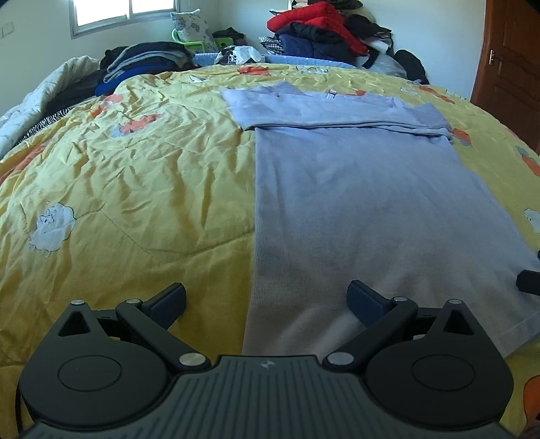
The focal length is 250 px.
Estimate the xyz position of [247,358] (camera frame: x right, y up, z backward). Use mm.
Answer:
(-5, -34, -57)

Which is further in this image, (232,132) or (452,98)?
(452,98)

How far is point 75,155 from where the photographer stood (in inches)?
10.67

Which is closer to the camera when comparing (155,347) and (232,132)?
(155,347)

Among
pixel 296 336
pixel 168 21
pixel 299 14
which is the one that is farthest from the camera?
pixel 168 21

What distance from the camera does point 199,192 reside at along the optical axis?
21.4cm

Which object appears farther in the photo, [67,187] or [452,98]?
[452,98]

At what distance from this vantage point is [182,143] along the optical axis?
28.2 cm

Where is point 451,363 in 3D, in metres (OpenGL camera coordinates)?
(0.048, -0.036, -0.045)

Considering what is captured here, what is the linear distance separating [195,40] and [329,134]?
2071 millimetres

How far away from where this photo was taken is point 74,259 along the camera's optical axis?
0.16 metres

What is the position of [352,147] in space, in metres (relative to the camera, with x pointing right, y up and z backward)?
(0.100, 0.089, -0.273)

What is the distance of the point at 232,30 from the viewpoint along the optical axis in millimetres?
2058

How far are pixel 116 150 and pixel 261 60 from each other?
0.72 meters

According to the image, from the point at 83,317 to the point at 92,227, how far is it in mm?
144

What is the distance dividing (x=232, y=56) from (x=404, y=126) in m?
0.71

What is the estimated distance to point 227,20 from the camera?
6.815 ft

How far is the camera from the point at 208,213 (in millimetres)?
197

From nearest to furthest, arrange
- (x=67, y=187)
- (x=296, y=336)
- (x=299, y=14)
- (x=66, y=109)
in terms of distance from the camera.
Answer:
1. (x=296, y=336)
2. (x=67, y=187)
3. (x=66, y=109)
4. (x=299, y=14)

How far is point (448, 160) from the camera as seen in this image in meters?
0.27

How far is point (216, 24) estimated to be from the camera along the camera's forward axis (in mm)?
2086

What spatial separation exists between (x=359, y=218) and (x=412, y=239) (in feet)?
0.15

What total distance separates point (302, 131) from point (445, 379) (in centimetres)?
29.9
